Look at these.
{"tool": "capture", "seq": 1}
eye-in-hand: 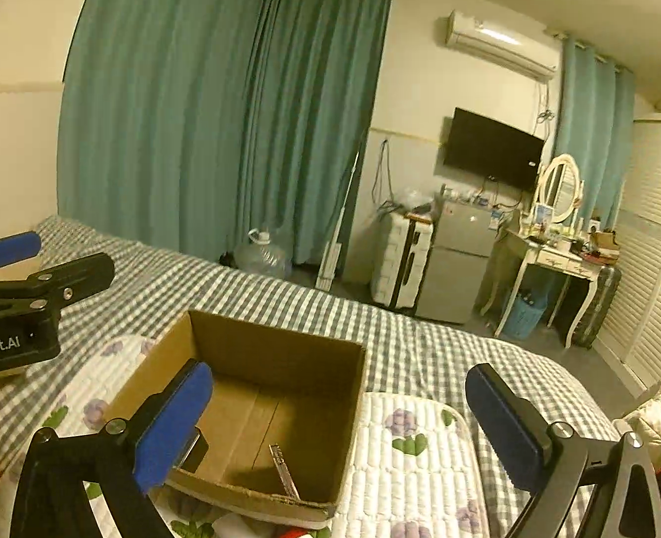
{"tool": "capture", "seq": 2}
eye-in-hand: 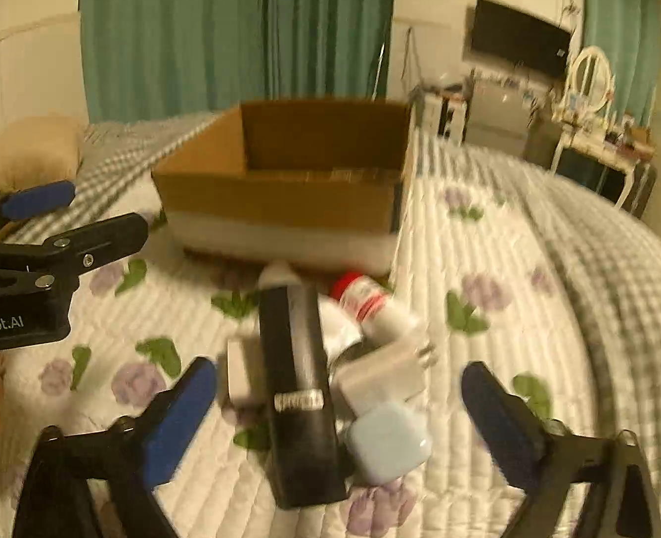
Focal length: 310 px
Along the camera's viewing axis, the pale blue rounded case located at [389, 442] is 0.5 feet out.
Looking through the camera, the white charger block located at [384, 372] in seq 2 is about 0.6 feet away.
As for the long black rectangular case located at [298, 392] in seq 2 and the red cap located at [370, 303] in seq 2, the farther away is the red cap.
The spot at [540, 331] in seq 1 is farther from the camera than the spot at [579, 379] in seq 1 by 1.7 feet.
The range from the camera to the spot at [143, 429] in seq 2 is 0.2 feet.
